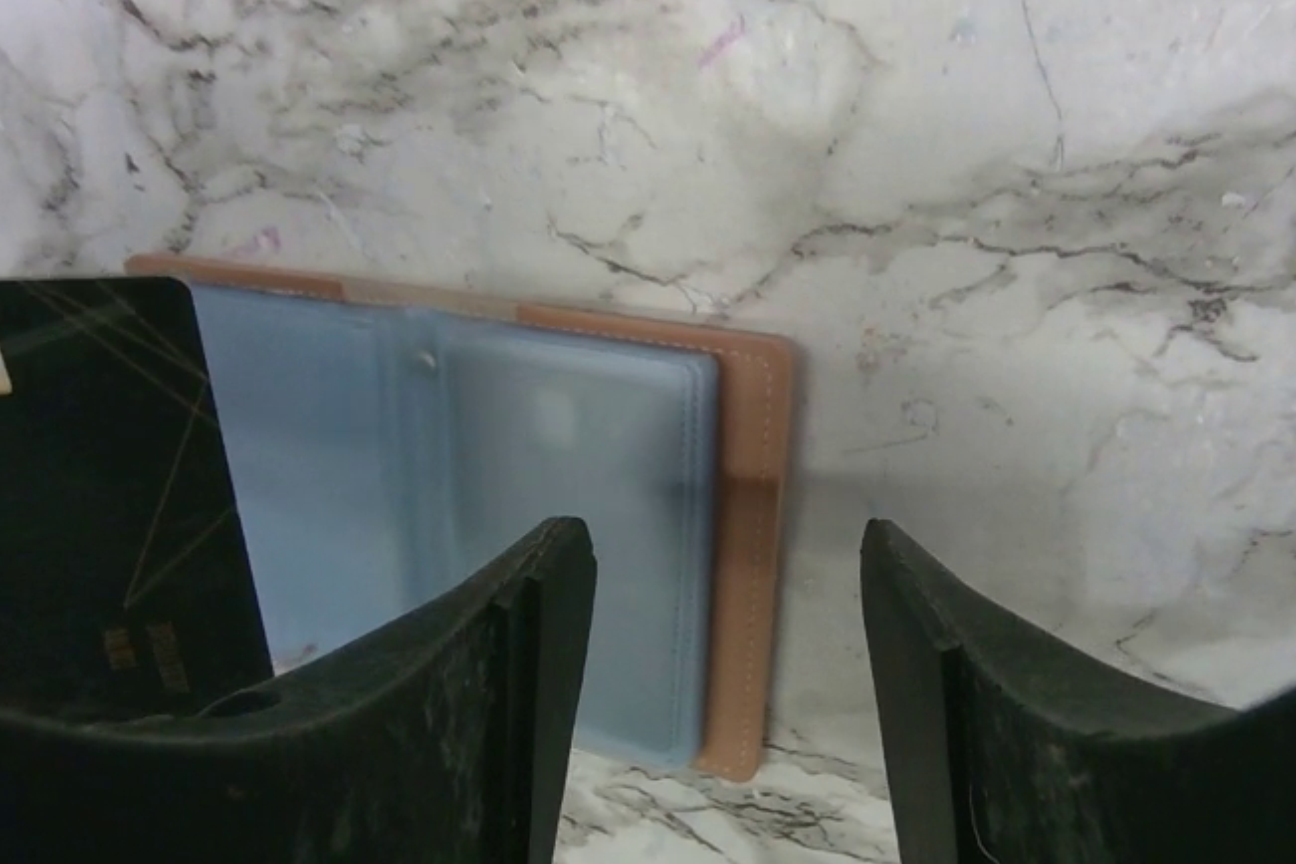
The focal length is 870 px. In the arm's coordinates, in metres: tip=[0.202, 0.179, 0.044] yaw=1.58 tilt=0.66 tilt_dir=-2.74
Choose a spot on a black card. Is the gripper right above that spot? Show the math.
Black card: pixel (82, 616)
Spot straight below the gripper: (765, 486)
Gap right in the picture: about -0.085 m
Gap up in the picture: about -0.002 m
Picture right, in the arm's axes = (cos(yaw), sin(yaw)) = (cos(1.58), sin(1.58)) = (-0.009, 1.000)
Picture up, in the arm's axes = (-sin(yaw), cos(yaw)) = (-1.000, -0.009)
Move = gap right * picture right + gap up * picture up = -0.085 * (-0.009, 1.000) + (-0.002) * (-1.000, -0.009) = (0.003, -0.085) m
Goal = tip + move = (0.202, 0.179) + (0.003, -0.085) = (0.205, 0.094) m
Distance to move = sqrt(0.003^2 + (-0.085)^2) = 0.085 m
Lined up (within 0.02 m)? 0.085 >= 0.02, so no
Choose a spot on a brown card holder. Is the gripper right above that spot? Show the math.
Brown card holder: pixel (757, 357)
Spot straight below the gripper: (765, 486)
Gap right in the picture: about -0.001 m
Gap up in the picture: about 0.026 m
Picture right, in the arm's axes = (cos(yaw), sin(yaw)) = (cos(1.58), sin(1.58)) = (-0.009, 1.000)
Picture up, in the arm's axes = (-sin(yaw), cos(yaw)) = (-1.000, -0.009)
Move = gap right * picture right + gap up * picture up = -0.001 * (-0.009, 1.000) + 0.026 * (-1.000, -0.009) = (-0.026, -0.001) m
Goal = tip + move = (0.202, 0.179) + (-0.026, -0.001) = (0.176, 0.178) m
Distance to move = sqrt((-0.026)^2 + (-0.001)^2) = 0.026 m
Lined up (within 0.02 m)? 0.026 >= 0.02, so no
